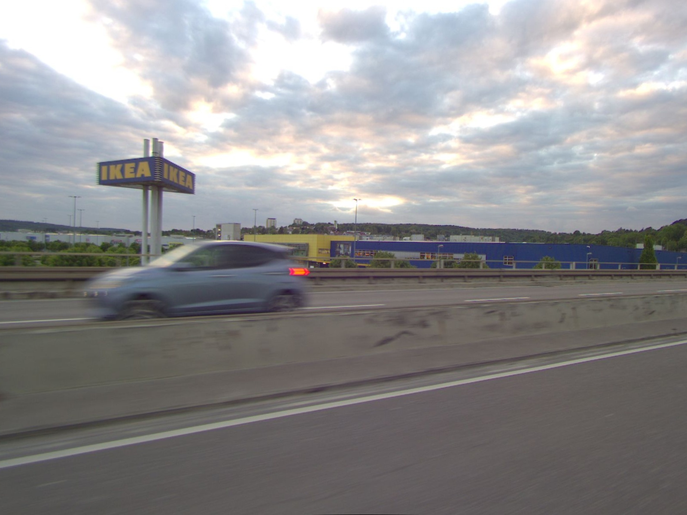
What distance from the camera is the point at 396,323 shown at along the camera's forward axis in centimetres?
612

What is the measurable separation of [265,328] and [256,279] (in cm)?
267

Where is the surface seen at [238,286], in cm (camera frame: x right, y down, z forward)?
(-184, 50, 756)

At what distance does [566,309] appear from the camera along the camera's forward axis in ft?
26.2

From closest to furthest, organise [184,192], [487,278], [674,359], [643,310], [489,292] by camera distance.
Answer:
[674,359] → [643,310] → [489,292] → [487,278] → [184,192]

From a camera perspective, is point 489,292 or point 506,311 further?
point 489,292

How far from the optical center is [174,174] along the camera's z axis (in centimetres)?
6065

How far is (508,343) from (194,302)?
5.36 metres

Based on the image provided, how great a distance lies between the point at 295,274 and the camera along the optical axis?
8.15 metres

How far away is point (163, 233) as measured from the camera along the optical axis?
6192 cm

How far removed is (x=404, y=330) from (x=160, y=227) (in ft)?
203

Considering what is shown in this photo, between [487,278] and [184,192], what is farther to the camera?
[184,192]

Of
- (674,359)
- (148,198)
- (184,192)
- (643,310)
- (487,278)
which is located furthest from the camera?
(184,192)

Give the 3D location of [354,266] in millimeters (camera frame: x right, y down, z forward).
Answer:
(233, 183, 8861)

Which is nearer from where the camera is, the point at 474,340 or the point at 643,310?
the point at 474,340

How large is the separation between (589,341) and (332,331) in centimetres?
488

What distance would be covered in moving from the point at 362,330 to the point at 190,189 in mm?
66238

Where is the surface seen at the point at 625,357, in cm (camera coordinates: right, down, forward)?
(450, 154, 647)

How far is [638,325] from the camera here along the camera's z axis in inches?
347

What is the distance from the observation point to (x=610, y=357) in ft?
21.4

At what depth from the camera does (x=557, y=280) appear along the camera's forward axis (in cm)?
2180

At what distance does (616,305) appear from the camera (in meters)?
8.88

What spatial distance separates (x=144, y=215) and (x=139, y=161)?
714 cm
